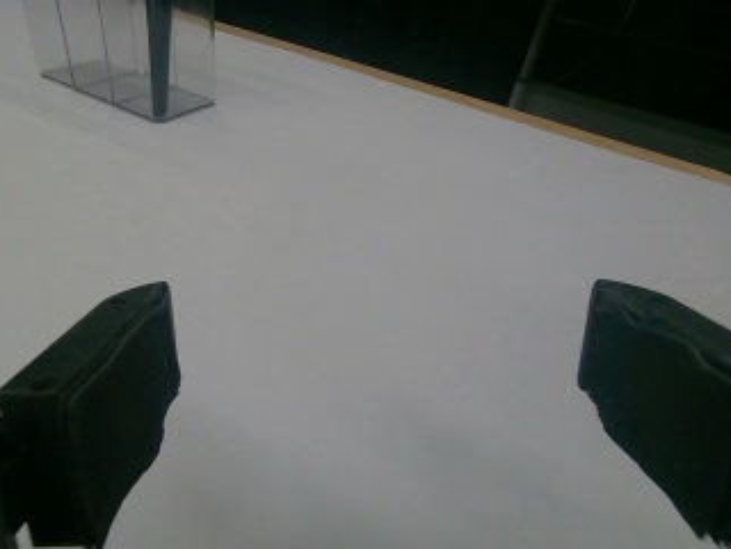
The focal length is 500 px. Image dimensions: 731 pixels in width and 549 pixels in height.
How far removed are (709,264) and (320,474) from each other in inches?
10.40

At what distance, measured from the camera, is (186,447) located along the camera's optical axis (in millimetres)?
150

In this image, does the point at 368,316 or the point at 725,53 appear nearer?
the point at 368,316

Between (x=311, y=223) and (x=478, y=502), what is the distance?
0.514 ft

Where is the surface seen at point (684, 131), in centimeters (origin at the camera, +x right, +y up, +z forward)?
(95.7, 43.0, 155.0)

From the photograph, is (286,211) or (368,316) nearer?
(368,316)

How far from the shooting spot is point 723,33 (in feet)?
4.702

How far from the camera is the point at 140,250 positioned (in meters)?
0.219

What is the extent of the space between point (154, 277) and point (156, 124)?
162 mm

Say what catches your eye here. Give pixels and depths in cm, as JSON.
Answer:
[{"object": "organizer", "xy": [126, 69], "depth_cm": 31.0}]

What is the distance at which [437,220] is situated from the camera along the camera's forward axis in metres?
0.283

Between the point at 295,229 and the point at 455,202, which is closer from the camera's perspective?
the point at 295,229

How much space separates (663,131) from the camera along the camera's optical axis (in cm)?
156.3

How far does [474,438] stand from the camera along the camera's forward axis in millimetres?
173

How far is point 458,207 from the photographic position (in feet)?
0.984

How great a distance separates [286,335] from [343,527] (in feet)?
0.251

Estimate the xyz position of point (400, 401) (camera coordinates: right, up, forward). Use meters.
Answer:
(0.012, -0.046, 0.180)

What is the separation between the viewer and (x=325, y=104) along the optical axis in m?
0.397
